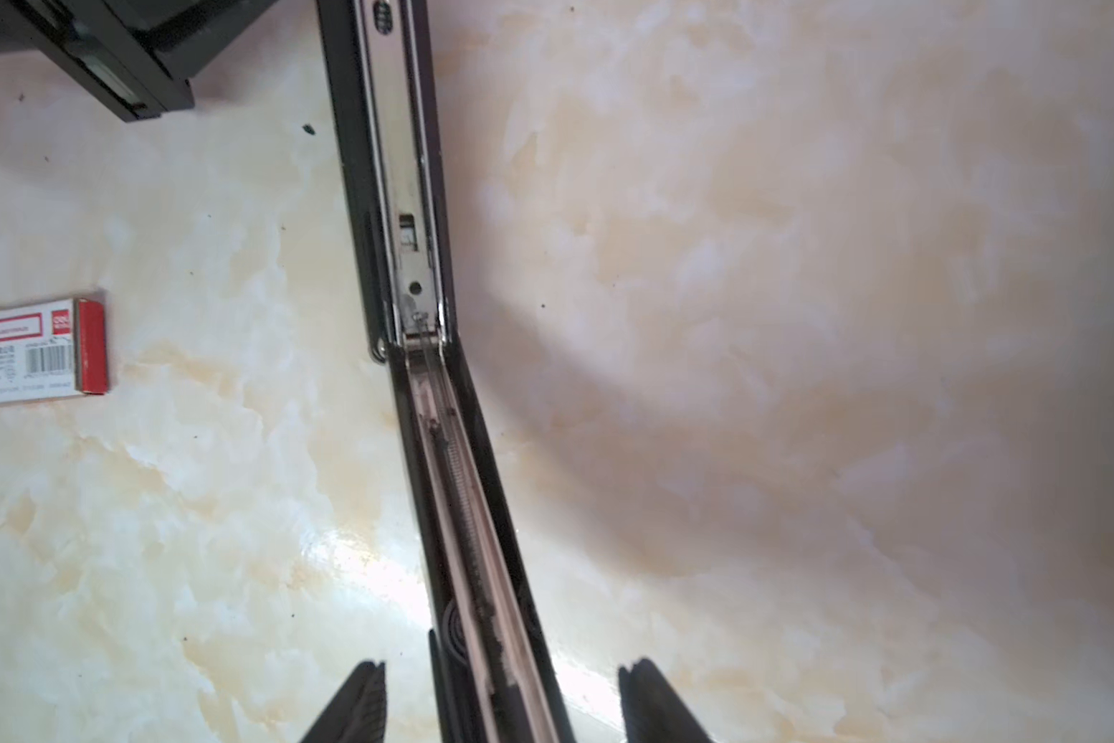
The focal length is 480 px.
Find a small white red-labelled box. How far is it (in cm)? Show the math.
Position in the image: (29, 353)
Edges: (27, 306), (36, 400)
Size in pixels = sqrt((36 - 27)^2 + (400 - 306)^2) = 94 px
Real size ≈ 3.9 cm
Depth = focal length * real size / size in pixels = 480 * 3.9 / 94 = 19.9 cm
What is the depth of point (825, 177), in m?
0.156
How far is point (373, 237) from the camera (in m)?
0.147
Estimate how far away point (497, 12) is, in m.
0.180
